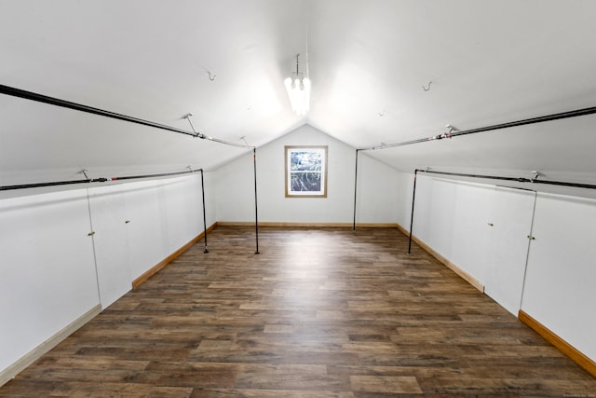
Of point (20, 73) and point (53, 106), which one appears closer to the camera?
point (20, 73)

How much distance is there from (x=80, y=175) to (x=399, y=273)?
3866 mm

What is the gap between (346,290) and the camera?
318cm

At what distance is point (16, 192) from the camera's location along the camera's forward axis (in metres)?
1.88

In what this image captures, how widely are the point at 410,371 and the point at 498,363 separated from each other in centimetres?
75

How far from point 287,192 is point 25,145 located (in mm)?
4923

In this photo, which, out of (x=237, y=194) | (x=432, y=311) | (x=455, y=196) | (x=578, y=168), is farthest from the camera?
(x=237, y=194)

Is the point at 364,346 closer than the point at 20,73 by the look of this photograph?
No

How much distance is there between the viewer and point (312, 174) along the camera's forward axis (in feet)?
20.3

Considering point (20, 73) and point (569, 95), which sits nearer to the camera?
point (20, 73)

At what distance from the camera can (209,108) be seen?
90.2 inches

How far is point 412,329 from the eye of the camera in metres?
2.45

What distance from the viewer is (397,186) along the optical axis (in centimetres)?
603

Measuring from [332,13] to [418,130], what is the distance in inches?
64.5

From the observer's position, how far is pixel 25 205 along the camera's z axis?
1.98 metres

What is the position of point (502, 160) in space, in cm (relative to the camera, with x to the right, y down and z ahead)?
(184, -34, 228)

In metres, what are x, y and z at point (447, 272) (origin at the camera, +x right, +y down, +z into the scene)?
(2.18, 1.07, 3.68)

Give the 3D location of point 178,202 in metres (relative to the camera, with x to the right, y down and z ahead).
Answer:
(-2.09, 0.06, 4.40)

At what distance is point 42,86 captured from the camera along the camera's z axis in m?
1.11

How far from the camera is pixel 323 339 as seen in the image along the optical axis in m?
2.30

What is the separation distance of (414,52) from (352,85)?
2.96 feet

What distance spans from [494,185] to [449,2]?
266 cm

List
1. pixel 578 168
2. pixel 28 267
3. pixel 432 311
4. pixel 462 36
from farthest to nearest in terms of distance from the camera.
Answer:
pixel 432 311, pixel 28 267, pixel 578 168, pixel 462 36
